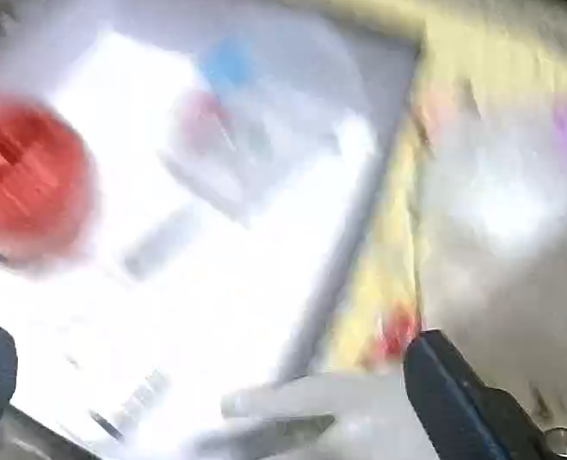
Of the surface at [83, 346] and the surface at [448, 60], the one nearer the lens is the surface at [83, 346].
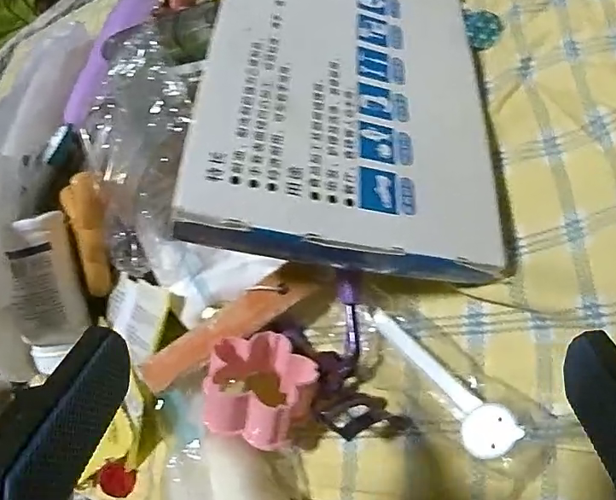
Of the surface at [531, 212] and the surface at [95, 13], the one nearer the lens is the surface at [531, 212].
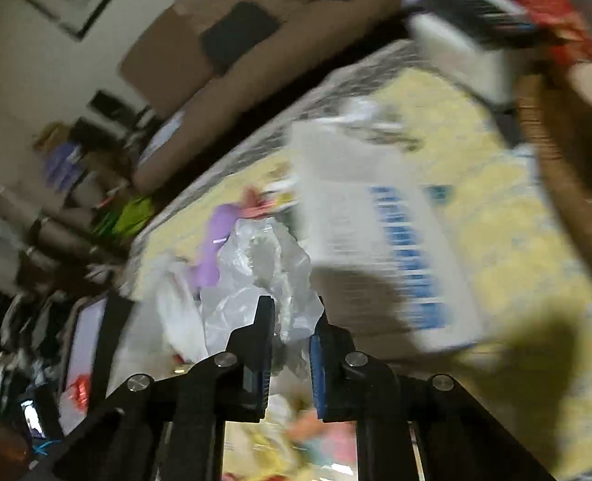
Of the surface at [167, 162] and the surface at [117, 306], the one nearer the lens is the surface at [117, 306].
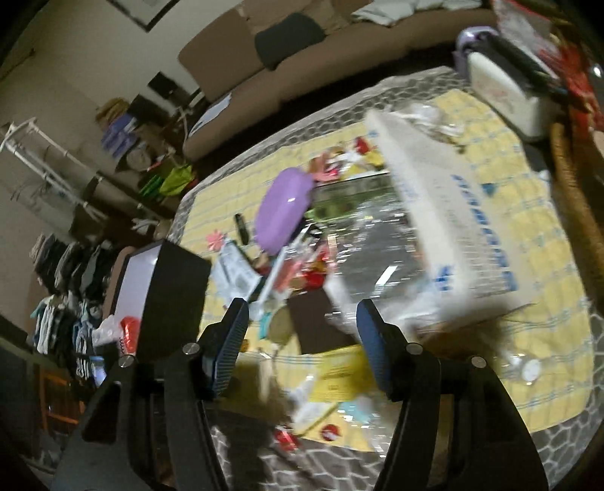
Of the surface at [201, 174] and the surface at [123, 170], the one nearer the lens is the surface at [201, 174].
